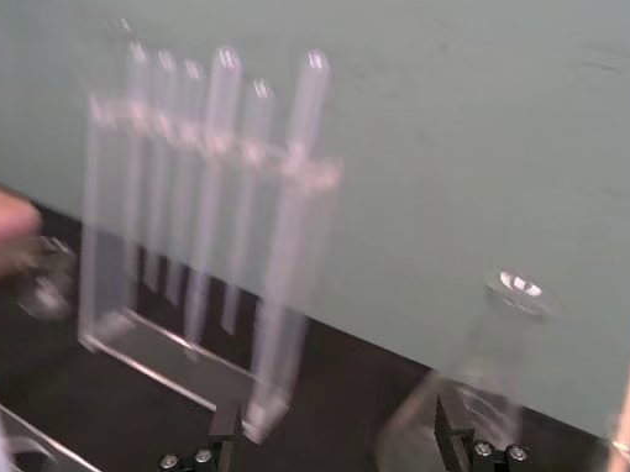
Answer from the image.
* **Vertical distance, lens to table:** 10.2in
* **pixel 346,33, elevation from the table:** 9.9in
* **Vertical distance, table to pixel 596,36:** 11.9in
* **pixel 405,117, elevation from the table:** 6.6in
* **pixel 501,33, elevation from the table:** 11.3in
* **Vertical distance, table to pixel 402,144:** 5.2in
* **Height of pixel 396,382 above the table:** 0.0in
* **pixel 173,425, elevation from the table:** 0.0in
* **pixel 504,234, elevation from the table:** 2.3in
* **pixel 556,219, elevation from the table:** 3.8in
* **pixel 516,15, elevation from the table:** 12.2in
